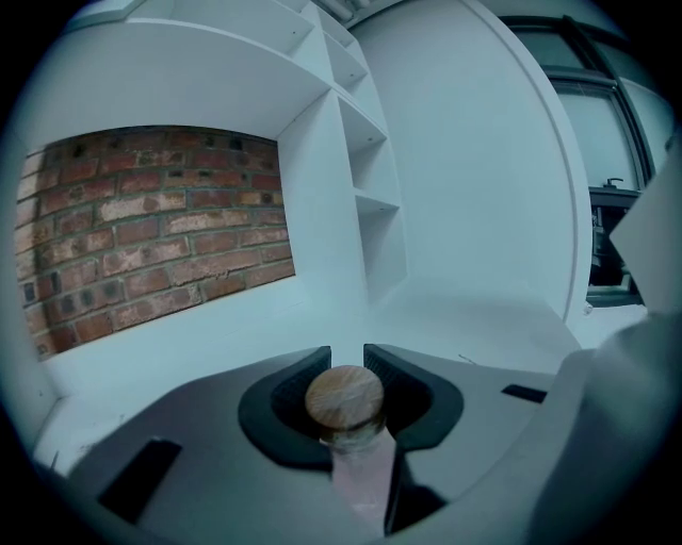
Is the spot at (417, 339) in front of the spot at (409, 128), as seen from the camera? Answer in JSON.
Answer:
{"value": true}
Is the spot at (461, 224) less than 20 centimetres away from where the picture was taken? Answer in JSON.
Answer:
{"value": false}
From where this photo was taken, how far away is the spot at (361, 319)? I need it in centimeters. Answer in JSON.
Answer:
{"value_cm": 30.3}
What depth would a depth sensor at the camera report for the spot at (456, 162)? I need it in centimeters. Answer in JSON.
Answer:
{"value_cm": 40.1}
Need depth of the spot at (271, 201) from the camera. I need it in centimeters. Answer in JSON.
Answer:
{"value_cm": 46.4}
